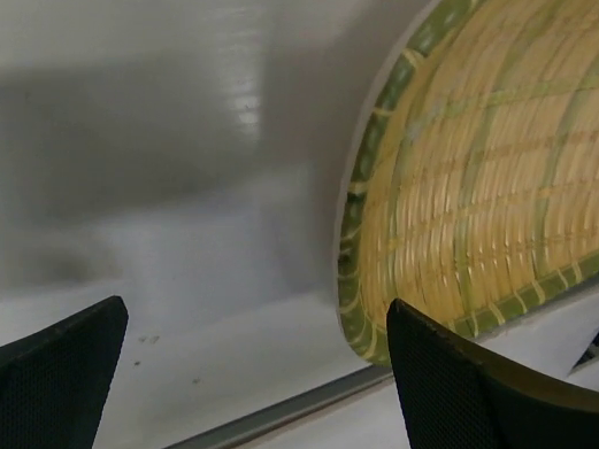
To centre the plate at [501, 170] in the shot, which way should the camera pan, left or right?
Right.
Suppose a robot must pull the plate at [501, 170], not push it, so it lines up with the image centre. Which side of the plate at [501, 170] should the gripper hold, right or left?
Left.
